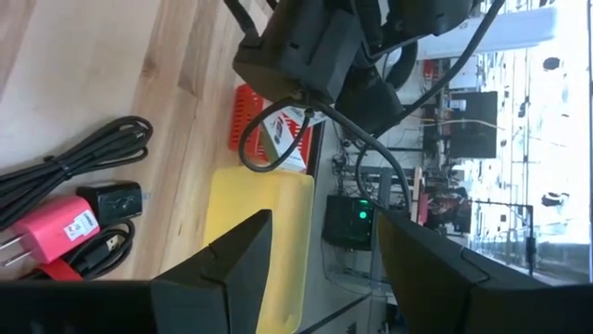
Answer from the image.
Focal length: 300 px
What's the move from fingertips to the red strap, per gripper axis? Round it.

Left by 19 cm, down by 9 cm, forward by 8 cm

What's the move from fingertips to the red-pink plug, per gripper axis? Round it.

Left by 18 cm, down by 5 cm, forward by 9 cm

